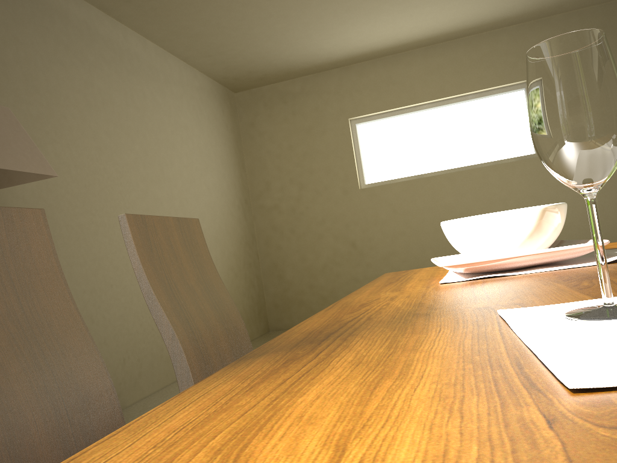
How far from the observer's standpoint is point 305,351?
50 cm

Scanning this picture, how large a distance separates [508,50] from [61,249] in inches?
194

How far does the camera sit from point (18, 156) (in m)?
2.44

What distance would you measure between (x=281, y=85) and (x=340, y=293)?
2621 millimetres

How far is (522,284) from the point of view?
0.78m

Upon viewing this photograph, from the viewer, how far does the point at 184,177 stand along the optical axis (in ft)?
16.6

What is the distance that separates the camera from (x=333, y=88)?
635cm

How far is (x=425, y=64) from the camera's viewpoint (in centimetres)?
606

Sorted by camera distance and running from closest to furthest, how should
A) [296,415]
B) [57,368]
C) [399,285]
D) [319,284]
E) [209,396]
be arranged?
[296,415], [209,396], [57,368], [399,285], [319,284]

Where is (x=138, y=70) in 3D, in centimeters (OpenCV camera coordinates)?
(-146, -138, 458)

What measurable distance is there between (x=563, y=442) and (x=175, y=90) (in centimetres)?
535

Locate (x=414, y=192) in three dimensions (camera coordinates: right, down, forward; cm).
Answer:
(121, -44, 609)

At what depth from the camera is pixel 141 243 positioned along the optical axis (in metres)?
1.12

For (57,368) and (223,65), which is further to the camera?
(223,65)

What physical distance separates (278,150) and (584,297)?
6.10 meters

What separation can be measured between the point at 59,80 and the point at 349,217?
11.7 feet

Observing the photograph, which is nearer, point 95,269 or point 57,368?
point 57,368

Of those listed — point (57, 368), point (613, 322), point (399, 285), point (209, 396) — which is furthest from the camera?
point (399, 285)

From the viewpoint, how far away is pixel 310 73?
6.38m

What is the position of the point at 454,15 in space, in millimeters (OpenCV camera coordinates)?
(1443, -2142, 5299)

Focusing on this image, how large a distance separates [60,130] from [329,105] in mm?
3507

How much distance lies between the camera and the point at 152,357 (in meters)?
4.12
